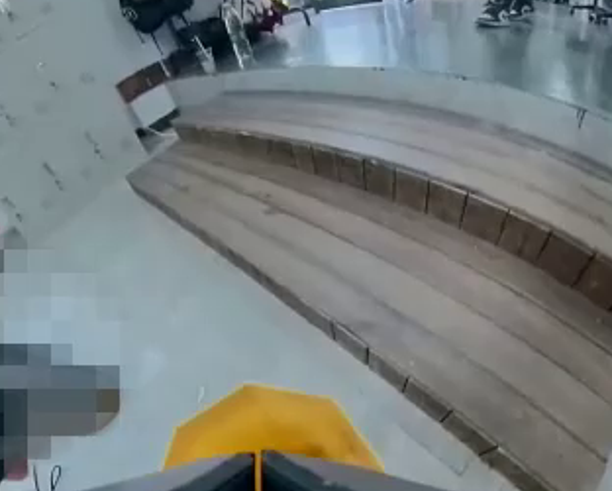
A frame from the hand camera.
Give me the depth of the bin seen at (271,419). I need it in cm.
about 28.6 cm
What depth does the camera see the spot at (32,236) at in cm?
about 131.7 cm
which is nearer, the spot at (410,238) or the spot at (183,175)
the spot at (410,238)
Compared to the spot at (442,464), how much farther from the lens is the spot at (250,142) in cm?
about 62.8 cm
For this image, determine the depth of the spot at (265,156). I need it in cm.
about 100.5 cm
